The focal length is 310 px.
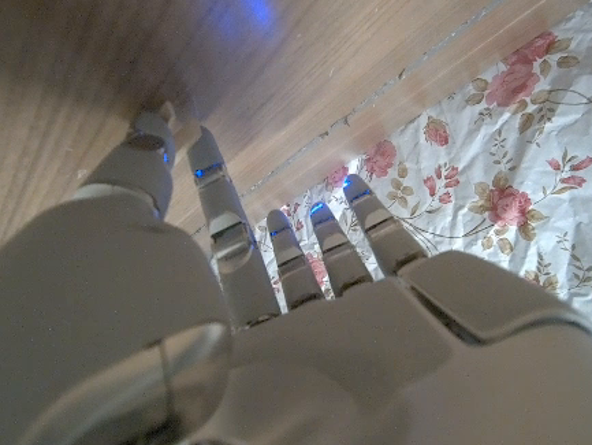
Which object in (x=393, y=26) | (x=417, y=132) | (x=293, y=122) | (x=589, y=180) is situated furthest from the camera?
(x=417, y=132)

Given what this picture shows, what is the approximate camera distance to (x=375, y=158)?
1.800 feet

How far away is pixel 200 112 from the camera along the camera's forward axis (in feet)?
0.505

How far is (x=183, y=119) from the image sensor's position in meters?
0.150

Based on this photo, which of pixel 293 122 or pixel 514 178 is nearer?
pixel 293 122

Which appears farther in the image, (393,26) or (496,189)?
(496,189)

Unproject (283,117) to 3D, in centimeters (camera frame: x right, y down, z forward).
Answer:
(-0.8, -6.7, 21.5)

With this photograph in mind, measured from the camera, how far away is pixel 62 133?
117mm

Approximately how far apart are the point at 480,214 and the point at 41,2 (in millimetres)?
517

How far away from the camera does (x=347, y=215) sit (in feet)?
1.962

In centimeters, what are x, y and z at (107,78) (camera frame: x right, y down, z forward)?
(-6.4, -4.5, 10.5)

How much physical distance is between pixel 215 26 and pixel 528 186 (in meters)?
0.473

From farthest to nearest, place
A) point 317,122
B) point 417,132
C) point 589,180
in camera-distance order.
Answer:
point 417,132 > point 589,180 > point 317,122

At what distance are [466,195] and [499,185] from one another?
0.144ft

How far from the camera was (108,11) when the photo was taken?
0.085 m

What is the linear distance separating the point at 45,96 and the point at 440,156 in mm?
500

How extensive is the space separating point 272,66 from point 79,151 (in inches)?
3.65

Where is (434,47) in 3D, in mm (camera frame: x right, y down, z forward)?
(109, -127, 243)

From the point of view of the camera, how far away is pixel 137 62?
0.346ft

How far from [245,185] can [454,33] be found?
0.224 m

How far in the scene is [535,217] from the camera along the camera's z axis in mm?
424

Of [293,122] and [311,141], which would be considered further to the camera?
[311,141]

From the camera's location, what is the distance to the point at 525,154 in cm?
42.1
